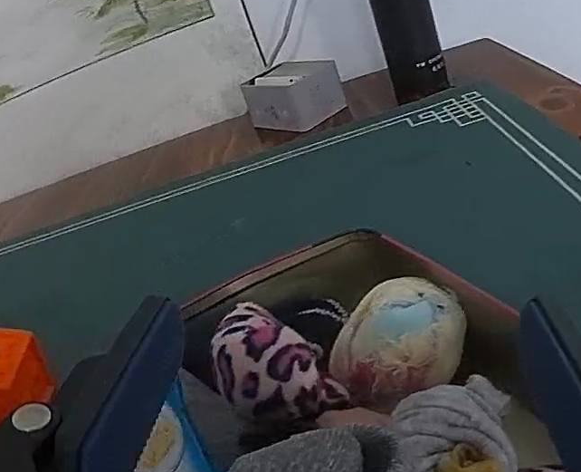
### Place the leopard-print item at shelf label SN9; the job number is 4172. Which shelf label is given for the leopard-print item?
The shelf label given for the leopard-print item is SN9.

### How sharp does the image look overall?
Somewhat soft and grainy

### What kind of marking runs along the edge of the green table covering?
Pale double lines run along it, with a geometric lattice design at the corner.

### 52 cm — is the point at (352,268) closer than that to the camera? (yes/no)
Yes.

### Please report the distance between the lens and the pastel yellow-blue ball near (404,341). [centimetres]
22.3 cm.

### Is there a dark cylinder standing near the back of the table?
Yes, a dark cylinder stands near the back of the table.

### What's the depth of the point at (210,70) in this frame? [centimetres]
74.9 cm.

